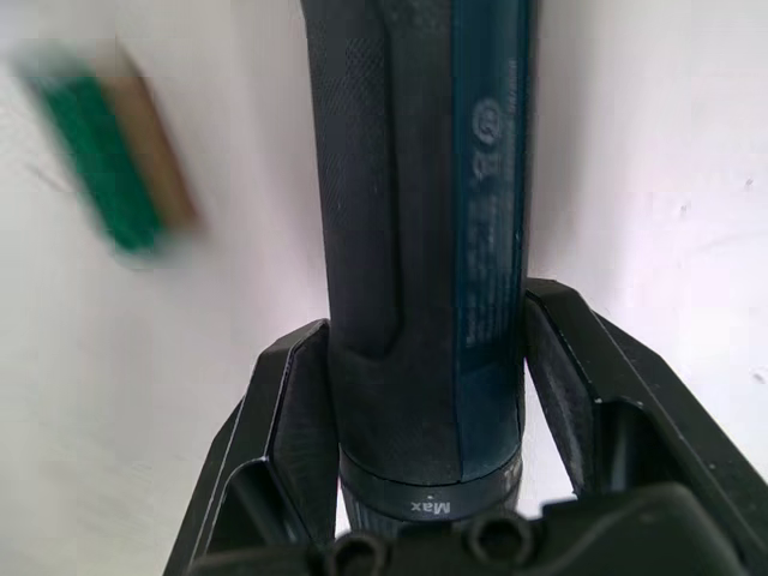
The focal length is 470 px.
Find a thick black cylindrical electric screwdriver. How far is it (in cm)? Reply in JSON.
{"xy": [420, 81], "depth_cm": 6.3}
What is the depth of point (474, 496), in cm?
8.5
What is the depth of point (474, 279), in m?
0.072
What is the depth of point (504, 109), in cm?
6.7
